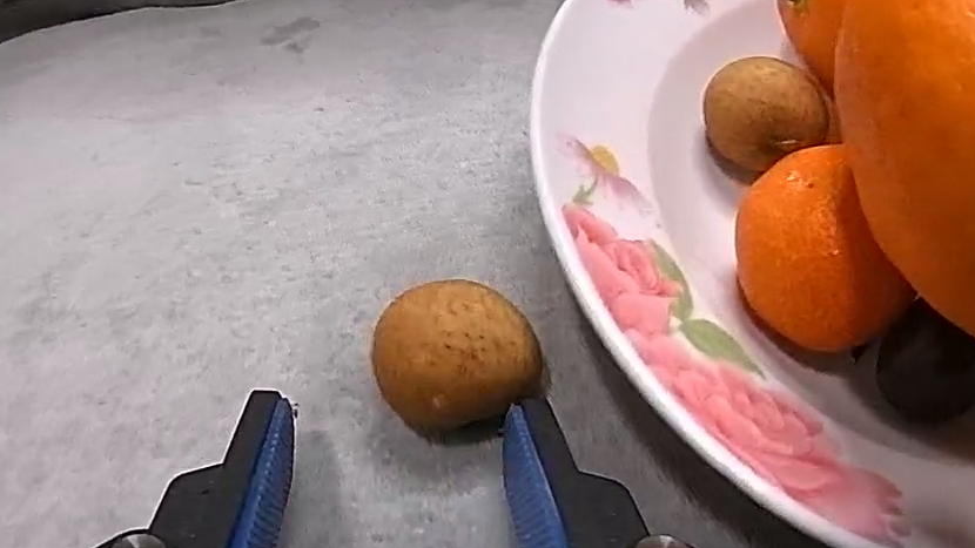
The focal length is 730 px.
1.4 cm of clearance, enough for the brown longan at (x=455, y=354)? no
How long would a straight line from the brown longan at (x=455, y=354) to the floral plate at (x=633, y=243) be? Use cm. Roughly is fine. 4
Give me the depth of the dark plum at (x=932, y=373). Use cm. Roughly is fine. 10
